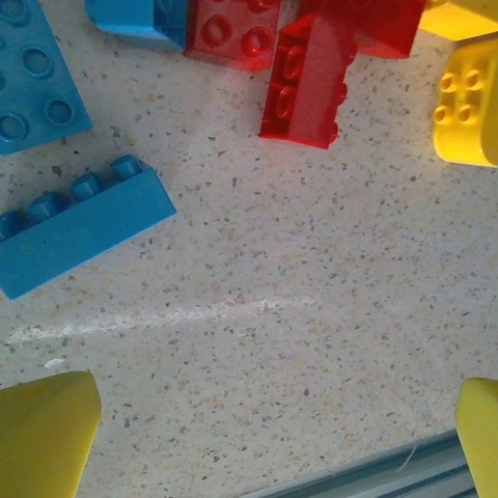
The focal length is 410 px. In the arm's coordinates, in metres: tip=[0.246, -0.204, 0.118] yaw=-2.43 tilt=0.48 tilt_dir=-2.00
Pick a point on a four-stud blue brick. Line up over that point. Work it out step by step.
Four-stud blue brick: at (74, 223)
Where the gripper would land: (179, 264)
Offset right in the image: about -0.040 m
Offset up in the image: about 0.029 m
Image right, in the arm's axes = (cos(yaw), sin(yaw)) = (cos(-2.43), sin(-2.43)) = (-0.757, -0.653)
Image up, in the arm's axes = (-sin(yaw), cos(yaw)) = (0.653, -0.757)
Move = offset right * image right + offset up * image up = -0.040 * (-0.757, -0.653) + 0.029 * (0.653, -0.757) = (0.049, 0.004) m
Goal = tip + move = (0.246, -0.204) + (0.049, 0.004) = (0.295, -0.200) m
Length of the move = sqrt(0.049^2 + 0.004^2) = 0.049 m
Already lined up (within 0.02 m)? 0.049 >= 0.02, so no
